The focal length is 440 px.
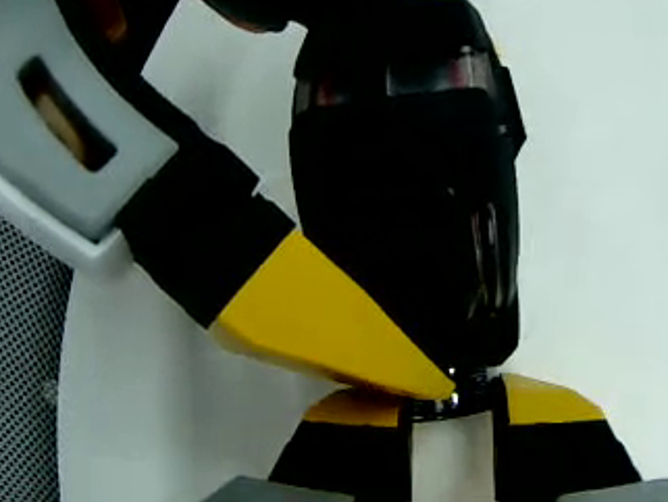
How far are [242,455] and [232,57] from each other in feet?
0.628

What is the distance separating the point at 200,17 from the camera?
25.4 centimetres

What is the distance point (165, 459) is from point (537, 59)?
0.226 meters

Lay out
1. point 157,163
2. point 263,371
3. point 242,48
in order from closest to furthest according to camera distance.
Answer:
point 157,163, point 263,371, point 242,48

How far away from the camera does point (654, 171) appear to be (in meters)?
0.129

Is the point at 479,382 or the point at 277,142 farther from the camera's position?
the point at 277,142

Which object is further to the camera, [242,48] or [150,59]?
[150,59]

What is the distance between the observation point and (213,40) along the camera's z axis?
0.236 metres

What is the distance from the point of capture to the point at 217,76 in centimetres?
21.8

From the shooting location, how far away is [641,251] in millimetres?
122

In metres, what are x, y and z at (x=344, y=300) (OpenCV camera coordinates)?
(0.002, 0.008, 0.074)

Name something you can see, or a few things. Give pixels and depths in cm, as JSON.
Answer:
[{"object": "case", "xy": [413, 178], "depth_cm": 7.5}]

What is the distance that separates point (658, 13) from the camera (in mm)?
153

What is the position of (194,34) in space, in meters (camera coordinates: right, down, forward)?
(-0.096, -0.128, 0.246)

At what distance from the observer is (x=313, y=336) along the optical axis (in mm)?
72

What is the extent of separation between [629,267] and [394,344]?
0.096m

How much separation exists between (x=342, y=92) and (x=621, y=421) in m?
0.121

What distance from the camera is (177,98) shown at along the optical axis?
221mm
